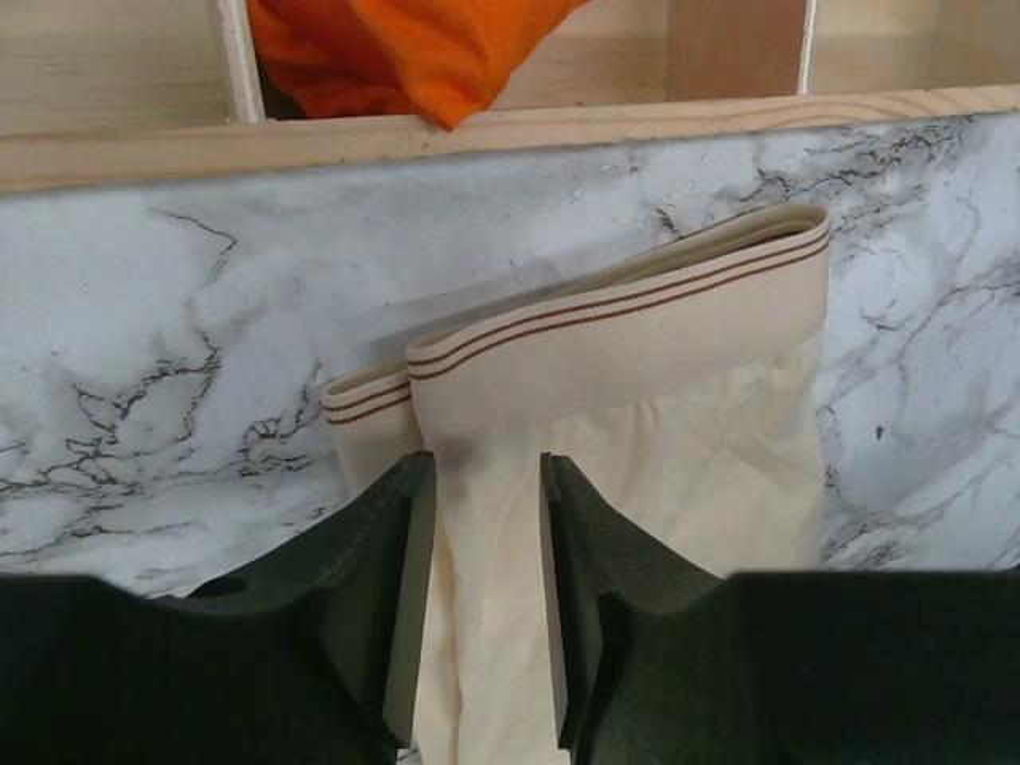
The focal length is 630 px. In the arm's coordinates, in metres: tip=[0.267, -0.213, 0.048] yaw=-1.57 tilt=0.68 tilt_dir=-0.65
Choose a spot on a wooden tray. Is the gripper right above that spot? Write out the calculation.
Wooden tray: pixel (118, 88)
Spot straight below the gripper: (459, 441)
Offset right in the picture ≈ -0.063 m
Offset up in the picture ≈ 0.083 m
Picture right, in the arm's axes = (cos(yaw), sin(yaw)) = (cos(-1.57), sin(-1.57)) = (0.001, -1.000)
Picture up, in the arm's axes = (-sin(yaw), cos(yaw)) = (1.000, 0.001)
Move = offset right · picture right + offset up · picture up = -0.063 · (0.001, -1.000) + 0.083 · (1.000, 0.001) = (0.083, 0.063) m
Goal = tip + move = (0.267, -0.213) + (0.083, 0.063) = (0.350, -0.150) m
Distance to move = √(0.083² + 0.063²) = 0.104 m
Lined up (within 0.02 m)? 0.104 ≥ 0.02, so no
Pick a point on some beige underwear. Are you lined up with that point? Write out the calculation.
Beige underwear: pixel (663, 373)
Spot straight below the gripper: (459, 441)
Offset right in the picture ≈ 0.060 m
Offset up in the picture ≈ 0.013 m
Picture right, in the arm's axes = (cos(yaw), sin(yaw)) = (cos(-1.57), sin(-1.57)) = (0.001, -1.000)
Picture up, in the arm's axes = (-sin(yaw), cos(yaw)) = (1.000, 0.001)
Move = offset right · picture right + offset up · picture up = 0.060 · (0.001, -1.000) + 0.013 · (1.000, 0.001) = (0.013, -0.060) m
Goal = tip + move = (0.267, -0.213) + (0.013, -0.060) = (0.280, -0.273) m
Distance to move = √(0.013² + (-0.060)²) = 0.061 m
Lined up (within 0.02 m)? 0.061 ≥ 0.02, so no
